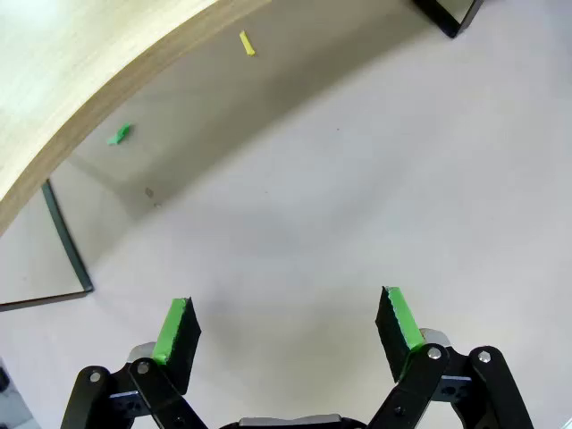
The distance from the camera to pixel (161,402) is 7.6 cm.
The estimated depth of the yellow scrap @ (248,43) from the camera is 25.2 cm.
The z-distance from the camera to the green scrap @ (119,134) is 26.1 cm.
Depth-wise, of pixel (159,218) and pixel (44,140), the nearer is pixel (44,140).
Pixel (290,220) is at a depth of 23.9 cm.
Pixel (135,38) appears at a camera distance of 8.9 cm.
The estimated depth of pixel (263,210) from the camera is 24.2 cm.
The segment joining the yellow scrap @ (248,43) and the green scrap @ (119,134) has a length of 14.1 cm.
